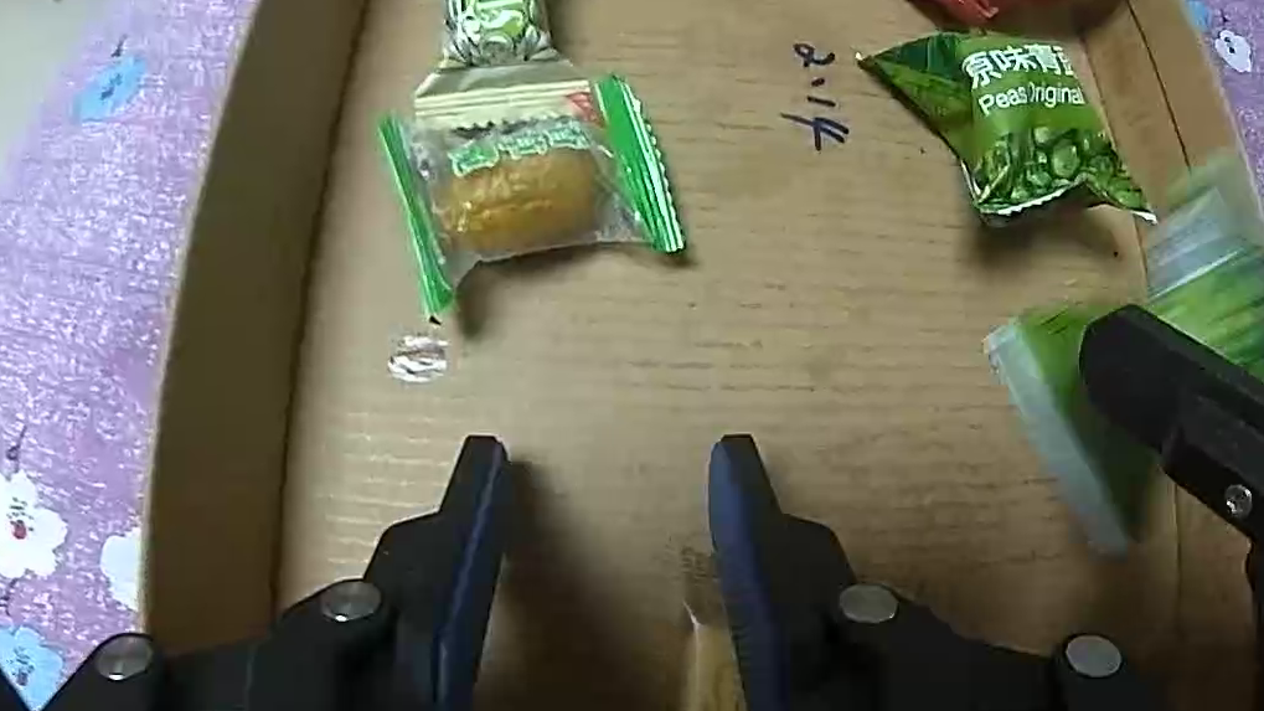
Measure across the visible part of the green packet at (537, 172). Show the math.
True span ≈ 4.9 cm
Edge pixels: (402, 209), (656, 140)
Span in pixels = √((656 − 402)² + (209 − 140)²) = 263 px
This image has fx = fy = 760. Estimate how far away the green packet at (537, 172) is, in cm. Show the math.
Depth = focal length × true span / span in pixels = 760 × 4.9 / 263 = 14.2 cm
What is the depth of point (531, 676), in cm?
11.8
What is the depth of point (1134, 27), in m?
0.158
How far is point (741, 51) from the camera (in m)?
0.163
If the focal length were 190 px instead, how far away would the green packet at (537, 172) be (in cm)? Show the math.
Depth = focal length × true span / span in pixels = 190 × 4.9 / 263 = 3.5 cm
